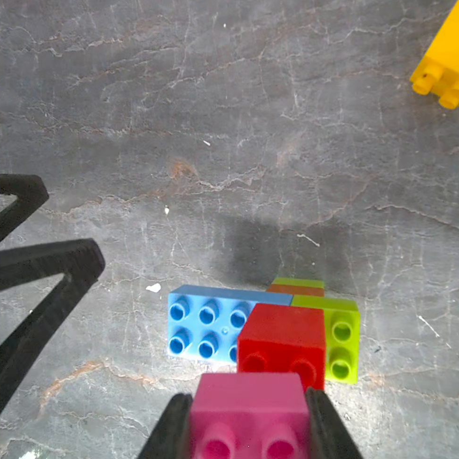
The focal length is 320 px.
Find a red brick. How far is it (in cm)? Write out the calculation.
Pixel: (281, 333)
Endpoints: (237, 342), (326, 350)
Apparent span = √((326 - 237)² + (350 - 342)²) = 89 px
Physical span ≈ 3.2 cm
Depth = focal length · physical span / apparent span = 320 · 3.2 / 89 = 11.5 cm
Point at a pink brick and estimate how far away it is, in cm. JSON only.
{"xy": [248, 440], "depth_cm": 8.0}
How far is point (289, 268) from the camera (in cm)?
20.6
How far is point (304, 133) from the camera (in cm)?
20.0
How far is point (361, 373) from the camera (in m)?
0.198
